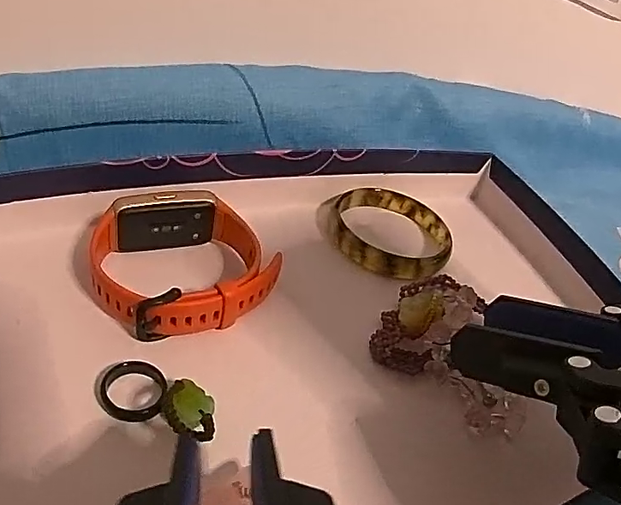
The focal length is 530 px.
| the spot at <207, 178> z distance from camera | 9 in |
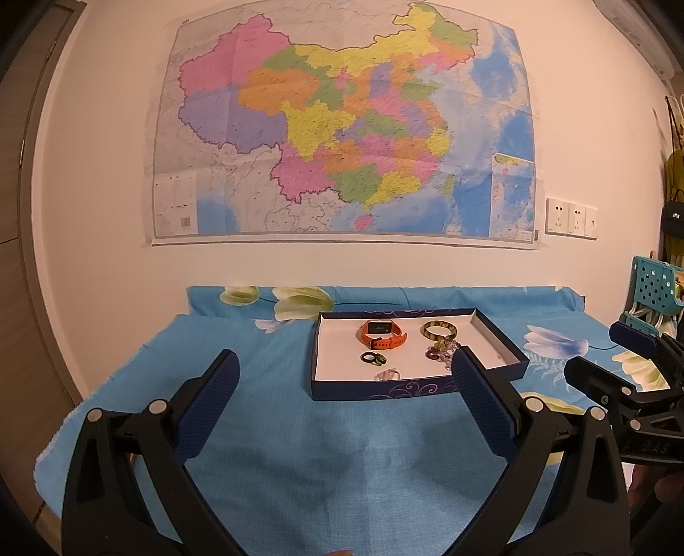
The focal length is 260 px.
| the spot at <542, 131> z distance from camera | 17 in |
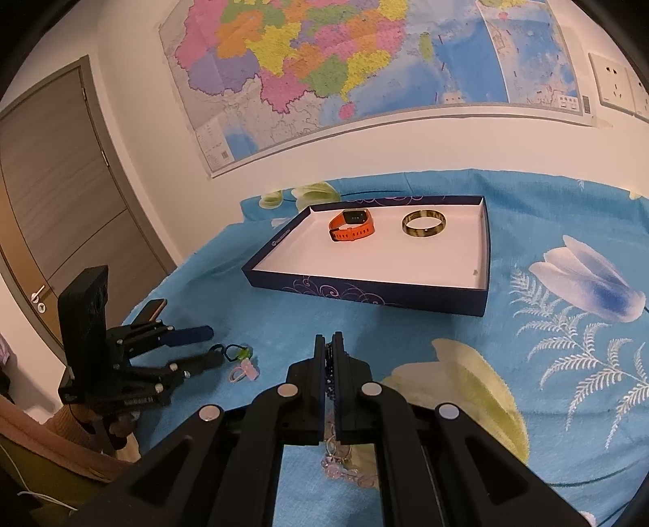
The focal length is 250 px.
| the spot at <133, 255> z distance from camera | 41 in |
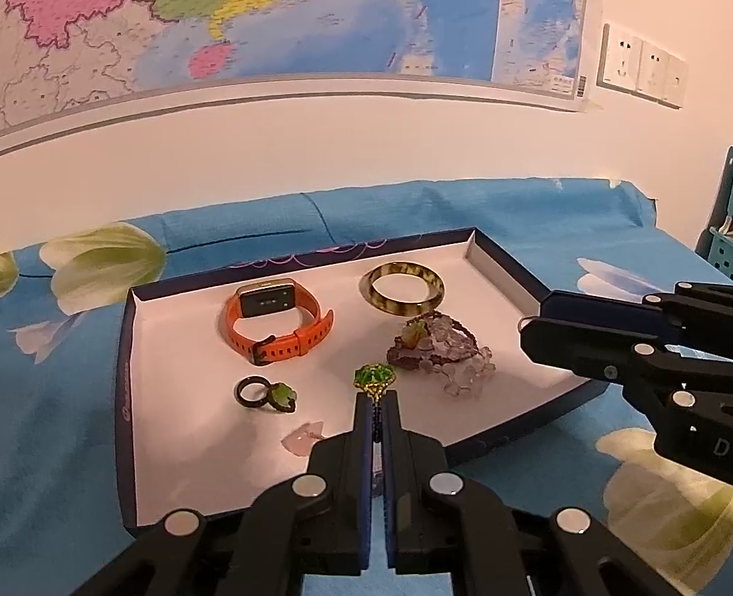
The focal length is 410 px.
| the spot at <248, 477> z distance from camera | 7 in |
